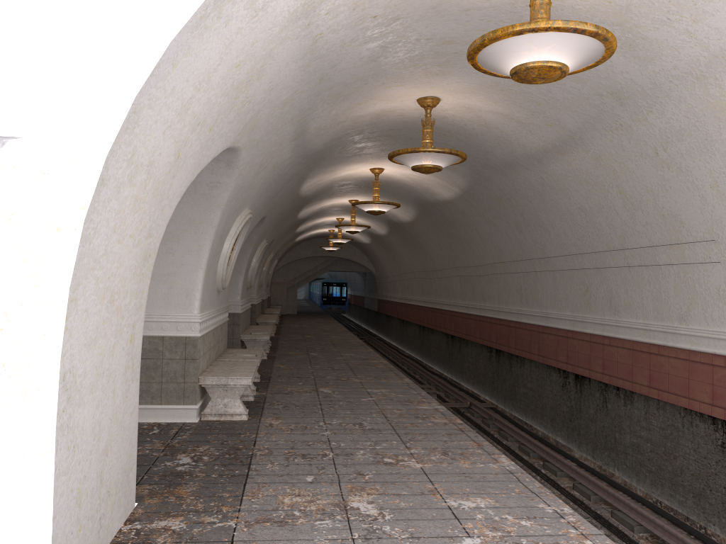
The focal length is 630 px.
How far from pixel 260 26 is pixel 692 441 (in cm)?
658

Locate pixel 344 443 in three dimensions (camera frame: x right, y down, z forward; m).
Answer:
(-0.18, 1.74, 6.38)

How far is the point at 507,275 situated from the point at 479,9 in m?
8.25

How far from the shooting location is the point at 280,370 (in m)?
11.6

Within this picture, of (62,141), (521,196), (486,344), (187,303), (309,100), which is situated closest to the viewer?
(62,141)

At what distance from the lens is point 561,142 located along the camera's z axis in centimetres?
801

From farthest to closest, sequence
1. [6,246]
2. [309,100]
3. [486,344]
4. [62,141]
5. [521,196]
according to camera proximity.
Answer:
[486,344] > [521,196] > [309,100] > [62,141] > [6,246]

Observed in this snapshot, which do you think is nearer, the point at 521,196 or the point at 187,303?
the point at 187,303

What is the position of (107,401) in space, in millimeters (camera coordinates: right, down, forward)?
(-1492, 760, 3671)

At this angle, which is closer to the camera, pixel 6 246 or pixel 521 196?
pixel 6 246

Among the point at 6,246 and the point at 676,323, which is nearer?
the point at 6,246

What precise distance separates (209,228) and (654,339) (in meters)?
5.59

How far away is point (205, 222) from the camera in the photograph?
6.99 m

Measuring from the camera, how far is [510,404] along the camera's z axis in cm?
1324

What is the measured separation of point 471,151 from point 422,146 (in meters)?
2.30

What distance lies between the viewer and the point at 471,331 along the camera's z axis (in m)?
15.8

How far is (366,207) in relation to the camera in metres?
12.6

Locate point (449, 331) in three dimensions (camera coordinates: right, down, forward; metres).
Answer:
(2.49, 1.71, 18.00)

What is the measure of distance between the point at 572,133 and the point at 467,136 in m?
2.09

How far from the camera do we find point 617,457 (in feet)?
29.2

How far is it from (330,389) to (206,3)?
24.1 feet

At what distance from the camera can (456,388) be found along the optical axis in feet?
54.2

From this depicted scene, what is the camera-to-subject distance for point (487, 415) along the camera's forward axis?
12422 mm
